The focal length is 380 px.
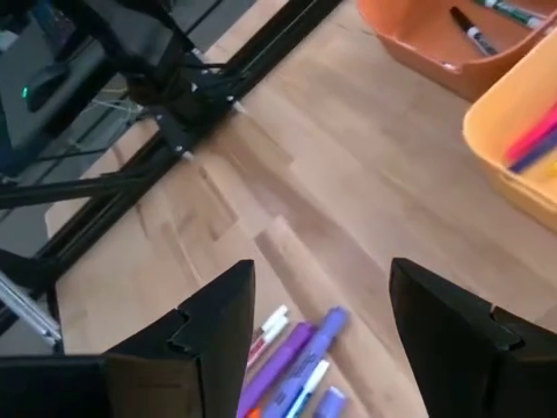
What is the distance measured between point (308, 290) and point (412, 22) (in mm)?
354

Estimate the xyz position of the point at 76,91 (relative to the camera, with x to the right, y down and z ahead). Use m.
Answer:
(-0.426, -0.248, 0.801)

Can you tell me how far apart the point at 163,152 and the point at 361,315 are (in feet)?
1.299

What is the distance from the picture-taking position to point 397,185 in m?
0.383

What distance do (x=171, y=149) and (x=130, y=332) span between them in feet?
0.870

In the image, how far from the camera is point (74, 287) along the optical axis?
586 millimetres

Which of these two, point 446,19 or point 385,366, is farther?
point 446,19

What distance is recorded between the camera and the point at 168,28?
0.489m

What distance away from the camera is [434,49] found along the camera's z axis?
429mm

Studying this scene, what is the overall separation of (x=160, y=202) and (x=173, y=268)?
0.400 ft

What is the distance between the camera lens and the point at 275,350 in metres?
0.372

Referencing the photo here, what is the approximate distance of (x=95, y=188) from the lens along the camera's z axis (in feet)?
1.802

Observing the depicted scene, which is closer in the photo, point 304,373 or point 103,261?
point 304,373

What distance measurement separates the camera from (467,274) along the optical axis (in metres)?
0.313

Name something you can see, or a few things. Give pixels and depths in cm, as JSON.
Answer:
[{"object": "loose markers", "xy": [320, 340], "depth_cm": 33.9}]

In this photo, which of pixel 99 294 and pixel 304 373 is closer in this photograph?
pixel 304 373

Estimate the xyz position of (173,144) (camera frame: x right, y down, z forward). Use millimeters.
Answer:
(-157, -96, 569)

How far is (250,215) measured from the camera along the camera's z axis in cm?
46.8
